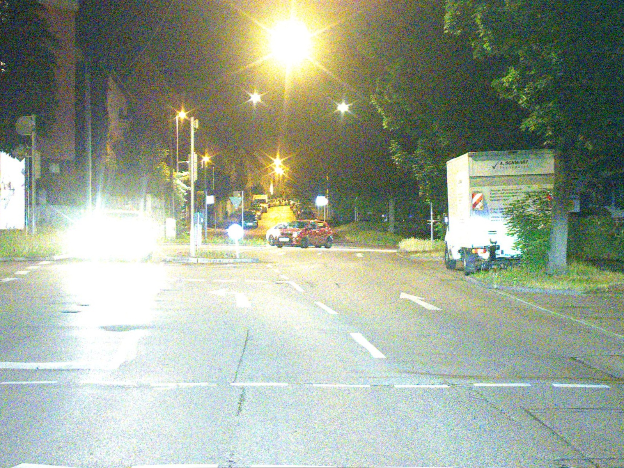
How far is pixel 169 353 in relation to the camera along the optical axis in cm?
1456

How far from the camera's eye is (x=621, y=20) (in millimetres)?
26849

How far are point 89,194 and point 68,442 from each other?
61313mm

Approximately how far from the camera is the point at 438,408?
35.0ft

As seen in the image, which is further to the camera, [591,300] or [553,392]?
[591,300]

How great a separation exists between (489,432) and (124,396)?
331cm

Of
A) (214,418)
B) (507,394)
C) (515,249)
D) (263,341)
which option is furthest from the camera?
(515,249)

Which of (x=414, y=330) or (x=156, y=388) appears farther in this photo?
(x=414, y=330)

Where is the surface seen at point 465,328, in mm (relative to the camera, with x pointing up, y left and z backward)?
(-1284, -2108, -18381)

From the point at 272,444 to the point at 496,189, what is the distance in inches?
935

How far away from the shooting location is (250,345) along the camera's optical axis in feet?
51.0

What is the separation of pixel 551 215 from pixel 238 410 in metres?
22.6

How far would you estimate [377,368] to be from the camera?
13.4m

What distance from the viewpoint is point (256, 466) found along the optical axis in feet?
26.8

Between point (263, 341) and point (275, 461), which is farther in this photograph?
point (263, 341)

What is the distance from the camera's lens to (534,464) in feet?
27.2

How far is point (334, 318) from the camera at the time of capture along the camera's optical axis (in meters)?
19.5

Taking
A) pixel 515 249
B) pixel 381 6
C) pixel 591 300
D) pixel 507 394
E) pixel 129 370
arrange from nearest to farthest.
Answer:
pixel 507 394
pixel 129 370
pixel 591 300
pixel 515 249
pixel 381 6

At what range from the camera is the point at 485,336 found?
17311 mm

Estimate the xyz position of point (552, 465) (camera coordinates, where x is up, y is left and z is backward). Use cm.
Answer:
(-142, -149, -831)

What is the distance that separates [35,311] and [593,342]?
8377 mm

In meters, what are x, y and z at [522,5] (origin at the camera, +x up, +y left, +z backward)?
(4.44, -4.12, -26.13)

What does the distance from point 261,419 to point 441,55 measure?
114 feet
